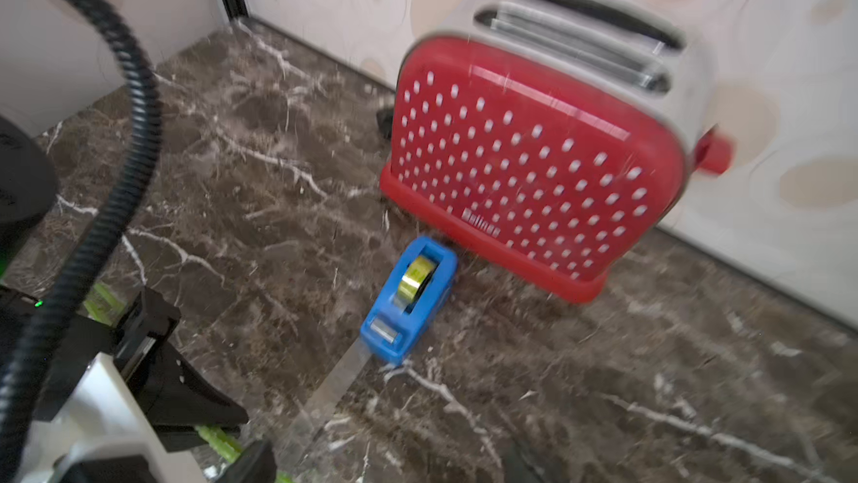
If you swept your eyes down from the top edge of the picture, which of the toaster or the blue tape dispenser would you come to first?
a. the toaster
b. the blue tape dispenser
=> a.
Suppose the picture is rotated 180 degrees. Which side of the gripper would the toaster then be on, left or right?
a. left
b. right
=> a.
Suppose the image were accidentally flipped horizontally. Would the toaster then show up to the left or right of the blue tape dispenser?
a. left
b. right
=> a.
